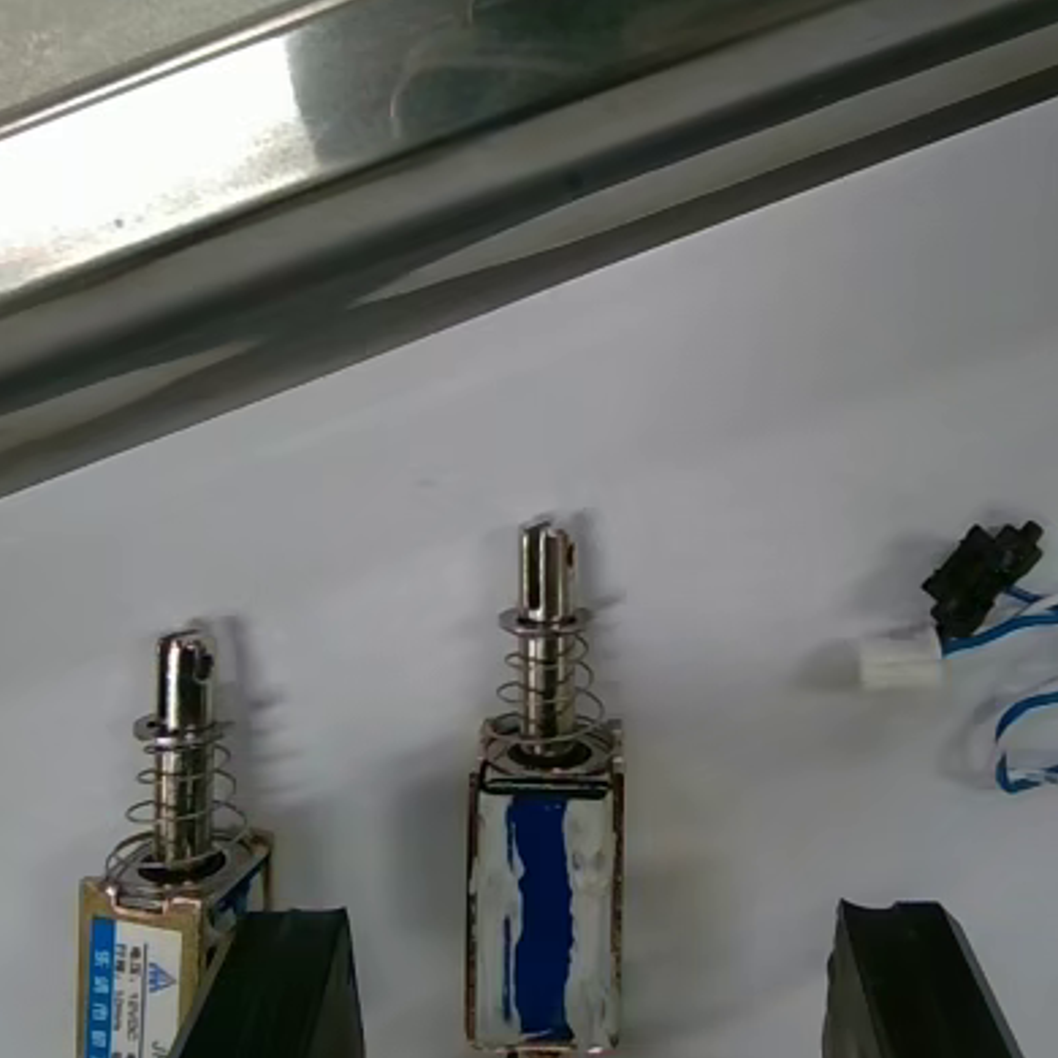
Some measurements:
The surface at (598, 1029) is 16 millimeters above the work surface.
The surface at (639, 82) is 30 millimeters above the work surface.
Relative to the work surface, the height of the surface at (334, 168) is 30 millimeters.
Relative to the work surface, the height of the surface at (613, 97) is 29 millimeters.
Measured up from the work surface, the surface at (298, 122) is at 30 millimeters.
